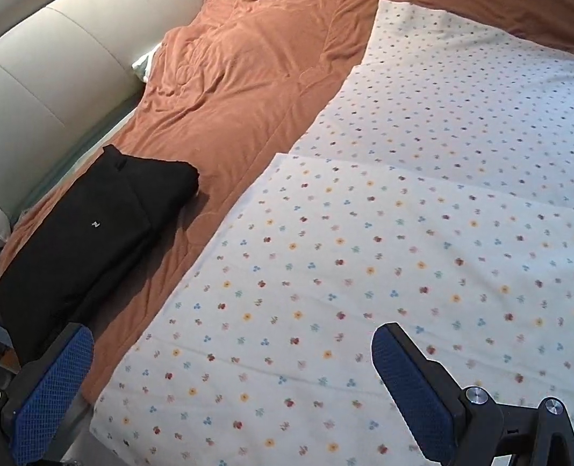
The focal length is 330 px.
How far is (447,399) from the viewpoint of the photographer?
0.239 feet

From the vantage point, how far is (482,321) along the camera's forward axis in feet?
0.896

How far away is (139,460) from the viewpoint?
0.838 ft

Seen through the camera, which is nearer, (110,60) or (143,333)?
(143,333)

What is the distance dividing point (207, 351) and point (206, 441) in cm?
9.6

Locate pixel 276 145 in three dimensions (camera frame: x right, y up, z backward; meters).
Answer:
(-0.015, 0.141, -0.535)

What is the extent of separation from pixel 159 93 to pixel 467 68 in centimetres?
64.4

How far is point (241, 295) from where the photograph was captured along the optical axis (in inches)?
14.45

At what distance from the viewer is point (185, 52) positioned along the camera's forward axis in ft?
2.478

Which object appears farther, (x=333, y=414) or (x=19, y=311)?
(x=19, y=311)

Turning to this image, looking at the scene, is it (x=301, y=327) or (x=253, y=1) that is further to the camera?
(x=253, y=1)

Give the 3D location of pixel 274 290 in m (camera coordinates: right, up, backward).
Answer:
(-0.012, -0.062, -0.361)

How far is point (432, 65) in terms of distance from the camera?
52.4 centimetres

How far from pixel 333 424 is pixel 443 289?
0.164 meters

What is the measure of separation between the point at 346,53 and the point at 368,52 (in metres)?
0.043

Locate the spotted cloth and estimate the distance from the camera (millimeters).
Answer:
[425, 275], 325 millimeters

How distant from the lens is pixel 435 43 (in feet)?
1.734

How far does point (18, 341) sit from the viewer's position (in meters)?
0.336
